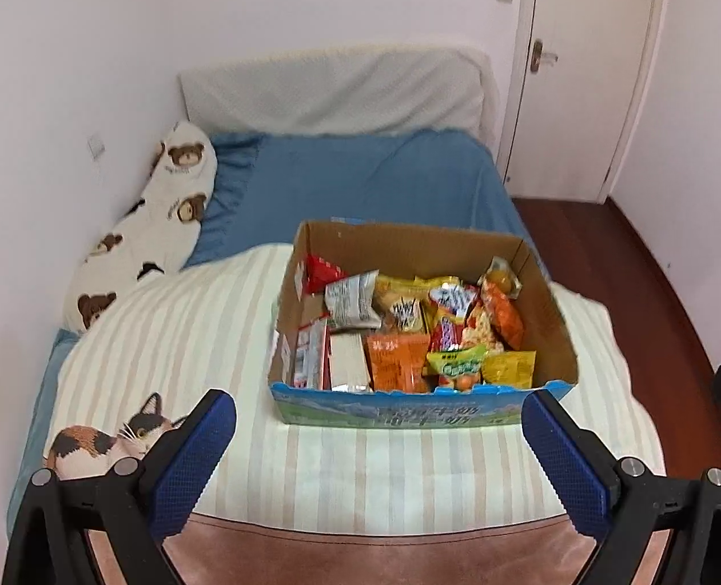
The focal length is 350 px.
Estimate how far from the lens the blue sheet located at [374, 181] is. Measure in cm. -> Roughly 130.3 centimeters from the viewpoint.
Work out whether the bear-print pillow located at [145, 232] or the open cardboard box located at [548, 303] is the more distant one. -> The bear-print pillow is further away.
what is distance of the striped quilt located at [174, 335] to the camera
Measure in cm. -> 47.5 centimeters.
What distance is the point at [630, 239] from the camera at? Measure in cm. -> Estimated at 173.7 centimeters.
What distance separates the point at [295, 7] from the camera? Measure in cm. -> The depth is 118.9 centimeters.
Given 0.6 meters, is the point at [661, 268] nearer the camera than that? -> no
